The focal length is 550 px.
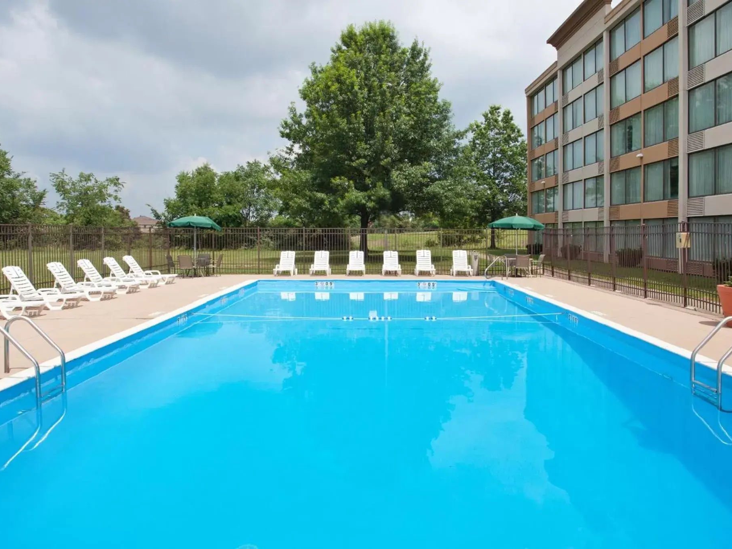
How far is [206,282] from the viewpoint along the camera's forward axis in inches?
736

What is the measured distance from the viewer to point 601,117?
1079 inches

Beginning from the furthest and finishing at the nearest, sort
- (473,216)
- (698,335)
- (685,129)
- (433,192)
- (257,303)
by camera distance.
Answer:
(473,216) → (433,192) → (685,129) → (257,303) → (698,335)

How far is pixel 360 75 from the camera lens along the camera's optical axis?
25.8 metres

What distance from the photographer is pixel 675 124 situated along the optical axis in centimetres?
2135

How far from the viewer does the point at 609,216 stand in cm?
2686

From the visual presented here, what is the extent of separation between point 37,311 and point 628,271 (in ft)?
47.6

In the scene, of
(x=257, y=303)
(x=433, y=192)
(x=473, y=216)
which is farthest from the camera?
(x=473, y=216)

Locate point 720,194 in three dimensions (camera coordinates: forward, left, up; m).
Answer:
(18.76, -12.22, 2.76)

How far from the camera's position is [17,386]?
5538mm

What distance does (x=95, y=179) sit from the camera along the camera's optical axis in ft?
180

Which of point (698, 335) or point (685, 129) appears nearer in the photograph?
point (698, 335)

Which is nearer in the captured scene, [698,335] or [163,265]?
[698,335]

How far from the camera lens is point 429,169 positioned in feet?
83.5

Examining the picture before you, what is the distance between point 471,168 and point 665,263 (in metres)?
14.1

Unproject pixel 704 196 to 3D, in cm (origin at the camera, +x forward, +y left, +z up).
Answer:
(1954, -1217, 282)

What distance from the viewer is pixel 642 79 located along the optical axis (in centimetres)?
2361

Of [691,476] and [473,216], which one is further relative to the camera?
[473,216]

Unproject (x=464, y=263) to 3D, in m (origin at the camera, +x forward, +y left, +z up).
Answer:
(21.30, -3.84, 0.44)

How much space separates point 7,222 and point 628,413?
47.7 meters

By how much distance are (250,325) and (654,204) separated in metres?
19.0

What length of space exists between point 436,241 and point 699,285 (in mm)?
14309

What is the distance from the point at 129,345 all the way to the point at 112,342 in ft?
1.85
